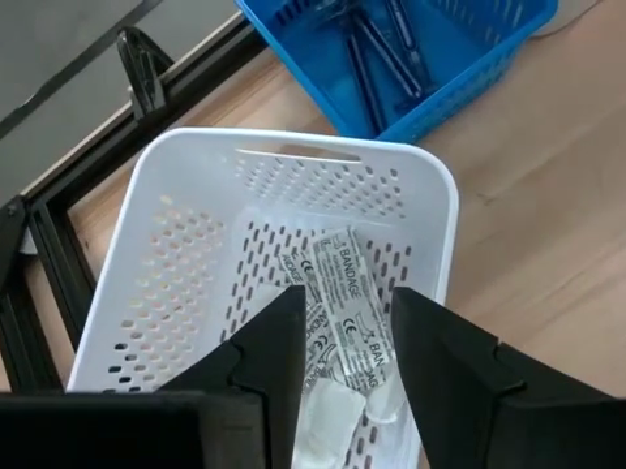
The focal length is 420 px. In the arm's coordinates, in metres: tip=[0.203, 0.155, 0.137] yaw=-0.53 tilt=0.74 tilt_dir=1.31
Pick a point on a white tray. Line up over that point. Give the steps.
White tray: pixel (137, 248)
Spot straight below the gripper: (384, 352)
Offset right in the picture ≈ -0.112 m
Offset up in the picture ≈ 0.047 m
Picture right, in the arm's axes = (cos(yaw), sin(yaw)) = (cos(-0.53), sin(-0.53)) = (0.863, -0.506)
Picture up, in the arm's axes = (-sin(yaw), cos(yaw)) = (0.506, 0.863)
Move = offset right * picture right + offset up * picture up = -0.112 * (0.863, -0.506) + 0.047 * (0.506, 0.863) = (-0.073, 0.097) m
New position = tip + move = (0.203, 0.155) + (-0.073, 0.097) = (0.130, 0.252) m
Distance to move = sqrt((-0.073)^2 + 0.097^2) = 0.121 m
Already lined up (within 0.02 m)? 0.121 >= 0.02, so no
